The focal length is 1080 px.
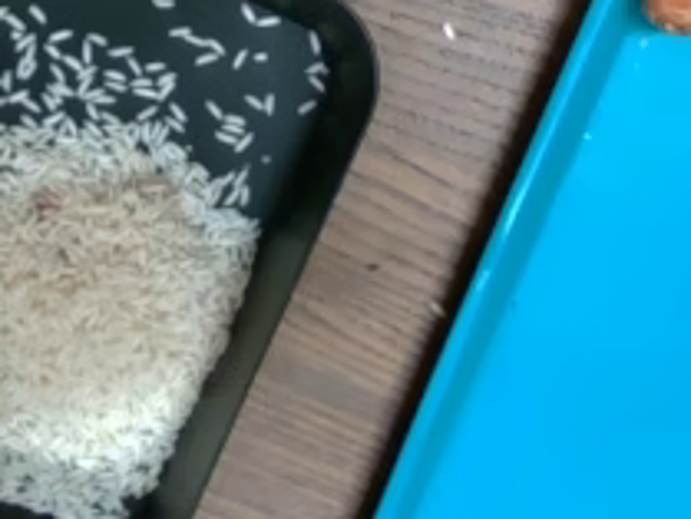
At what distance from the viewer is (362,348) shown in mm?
329

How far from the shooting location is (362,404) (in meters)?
0.33

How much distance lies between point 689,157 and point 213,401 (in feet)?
0.52

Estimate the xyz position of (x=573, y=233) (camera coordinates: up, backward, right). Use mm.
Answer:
(8, -322, 67)

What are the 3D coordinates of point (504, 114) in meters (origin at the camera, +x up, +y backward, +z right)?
(0.043, -0.317, 0.046)

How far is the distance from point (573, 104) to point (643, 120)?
0.02 meters

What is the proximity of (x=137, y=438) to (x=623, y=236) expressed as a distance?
0.16m

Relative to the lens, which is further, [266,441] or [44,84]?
[266,441]

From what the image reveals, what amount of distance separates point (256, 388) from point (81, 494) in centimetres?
6.2

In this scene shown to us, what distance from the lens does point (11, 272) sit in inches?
12.15

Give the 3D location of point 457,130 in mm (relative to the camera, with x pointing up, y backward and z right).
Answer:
(38, -316, 33)

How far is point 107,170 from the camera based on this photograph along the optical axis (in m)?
0.31

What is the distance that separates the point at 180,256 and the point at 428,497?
10.7 centimetres

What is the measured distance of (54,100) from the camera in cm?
30.1

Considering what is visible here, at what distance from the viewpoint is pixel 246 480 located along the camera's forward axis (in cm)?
33.5

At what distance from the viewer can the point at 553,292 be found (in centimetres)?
32.6

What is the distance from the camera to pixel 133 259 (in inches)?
12.24

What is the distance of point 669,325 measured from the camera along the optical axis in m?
0.33

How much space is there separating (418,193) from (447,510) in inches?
3.91
